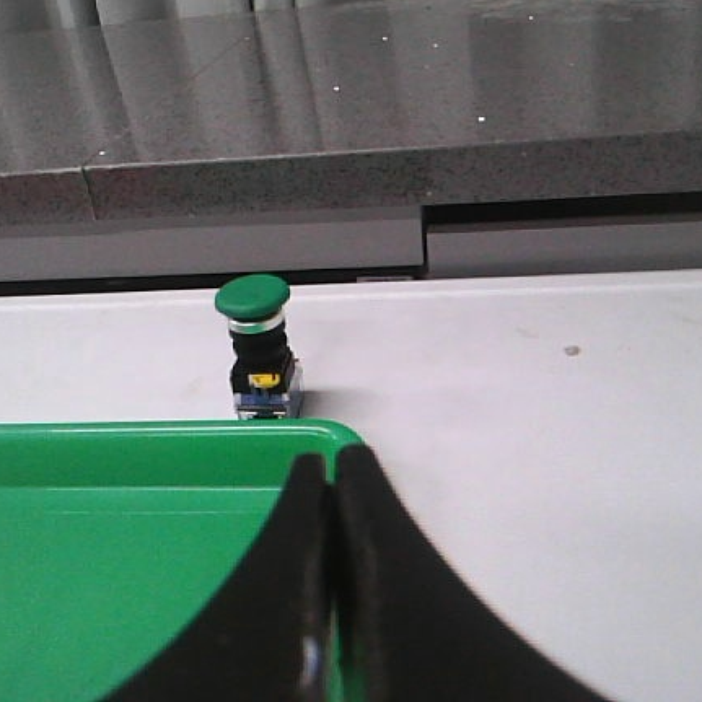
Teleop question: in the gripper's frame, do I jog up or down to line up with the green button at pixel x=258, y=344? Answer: Down
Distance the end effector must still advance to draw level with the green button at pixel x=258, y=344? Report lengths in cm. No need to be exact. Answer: 27 cm
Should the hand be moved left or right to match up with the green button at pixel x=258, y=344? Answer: Left
